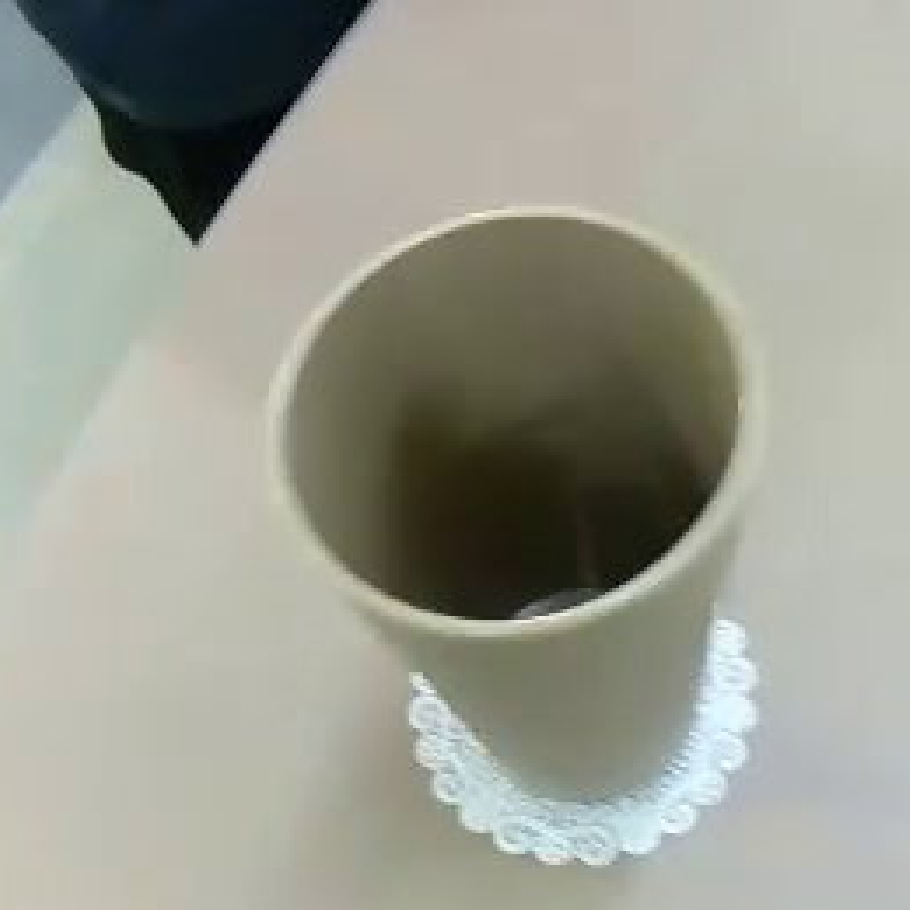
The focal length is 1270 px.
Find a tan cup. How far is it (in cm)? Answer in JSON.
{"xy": [519, 414], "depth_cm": 29.0}
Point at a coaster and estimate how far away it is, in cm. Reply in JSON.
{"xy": [551, 831], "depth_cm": 34.8}
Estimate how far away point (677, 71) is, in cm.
45.9
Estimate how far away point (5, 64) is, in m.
1.759
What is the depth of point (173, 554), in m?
0.390
